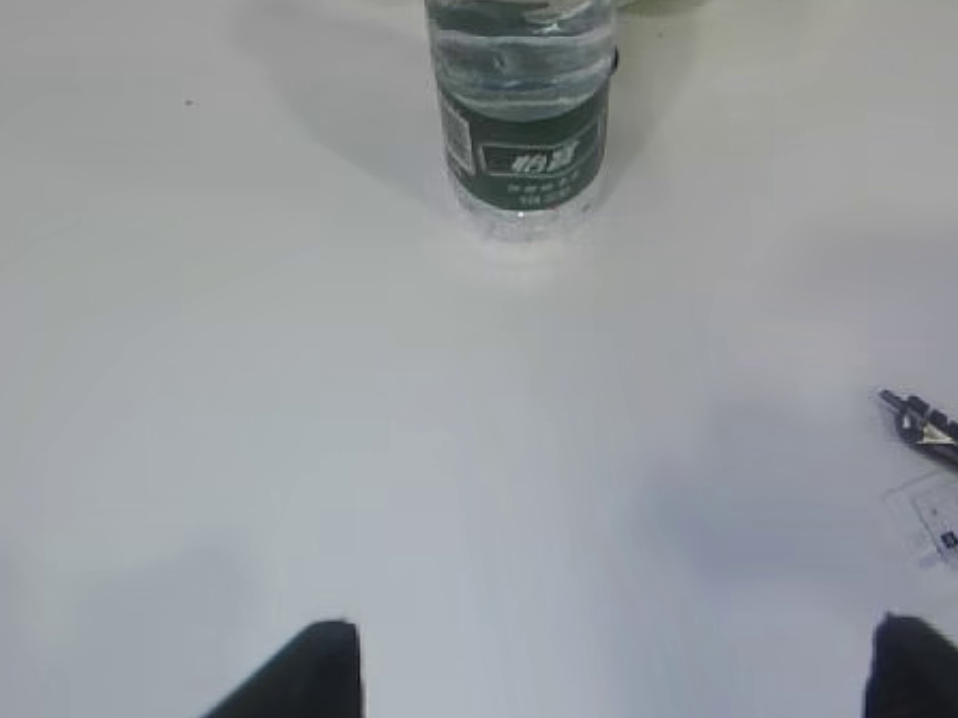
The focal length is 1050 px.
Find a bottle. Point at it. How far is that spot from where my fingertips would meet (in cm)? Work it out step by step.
Where the fingertips would meet: at (614, 693), depth ~ 12.0 cm
Bottle: at (519, 7), depth ~ 30.1 cm
Forward = object depth - fingertip depth = 30.1 - 12.0 = 18.1 cm
Right of the fingertips ~ -2.4 cm
Down from the fingertips ~ -14.8 cm
Distance = sqrt(forward**2 + right**2 + down**2) = sqrt(18.1**2 + (-2.4)**2 + (-14.8)**2) = 23.5 cm
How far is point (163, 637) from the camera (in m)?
0.350
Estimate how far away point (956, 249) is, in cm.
41.9
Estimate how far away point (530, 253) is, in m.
0.409
